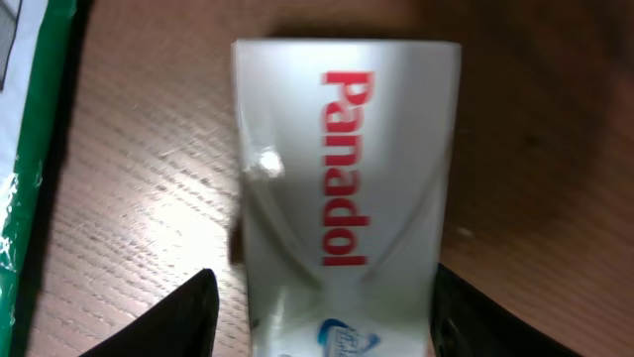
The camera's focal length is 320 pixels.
1. Find the left/right offset of the pale green packet relative to the tips of the gripper. Report lengths in centimeters. Answer in JSON. Use signs: + is right.
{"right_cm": -6.8}
2. Along the approach axis only, how far from the fingertips to the pale green packet (centimeters)? Answer in JSON.
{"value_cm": 1.5}
3. How much should the hand move up or down, in its own frame, to line up with the pale green packet (centimeters)? Answer in JSON. Use signs: + is down.
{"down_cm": -7.4}
